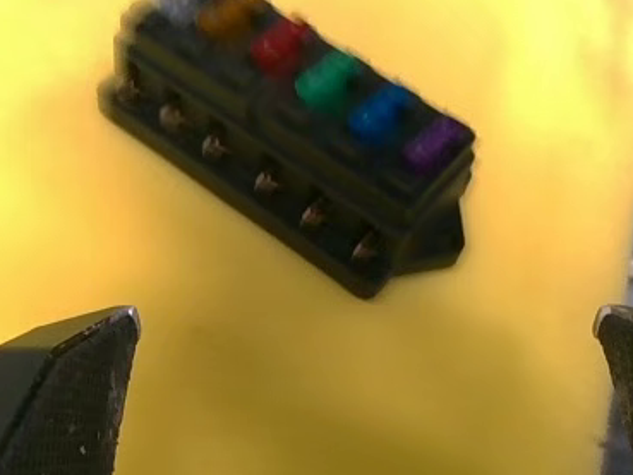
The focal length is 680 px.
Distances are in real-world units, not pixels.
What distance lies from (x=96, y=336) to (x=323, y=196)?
0.101 m

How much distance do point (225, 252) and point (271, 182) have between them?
23 mm

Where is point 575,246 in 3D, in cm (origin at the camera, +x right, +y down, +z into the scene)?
(7.7, 0.3, 20.4)

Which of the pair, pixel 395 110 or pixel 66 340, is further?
pixel 395 110

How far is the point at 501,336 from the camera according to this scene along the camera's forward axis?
0.179 meters

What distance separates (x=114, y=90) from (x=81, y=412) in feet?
0.448

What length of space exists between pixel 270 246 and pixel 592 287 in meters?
0.093

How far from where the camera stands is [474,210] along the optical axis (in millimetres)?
206

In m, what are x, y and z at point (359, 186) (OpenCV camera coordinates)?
(0.010, -0.012, 0.168)

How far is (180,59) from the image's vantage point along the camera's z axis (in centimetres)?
17.9

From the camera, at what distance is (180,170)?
0.195 m

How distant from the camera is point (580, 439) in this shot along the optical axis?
0.537ft

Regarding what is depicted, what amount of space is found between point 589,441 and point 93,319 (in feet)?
0.420

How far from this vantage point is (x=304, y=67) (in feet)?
0.600

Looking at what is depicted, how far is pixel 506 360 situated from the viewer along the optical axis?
17.5 cm

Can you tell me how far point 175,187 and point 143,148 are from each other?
0.056ft

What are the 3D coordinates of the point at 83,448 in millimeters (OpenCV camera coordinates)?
(-27, 24, 76)

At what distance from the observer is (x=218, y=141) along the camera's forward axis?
7.35 inches

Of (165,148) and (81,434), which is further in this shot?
(165,148)

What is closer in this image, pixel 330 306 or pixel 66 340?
pixel 66 340

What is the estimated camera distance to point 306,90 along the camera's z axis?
176 millimetres
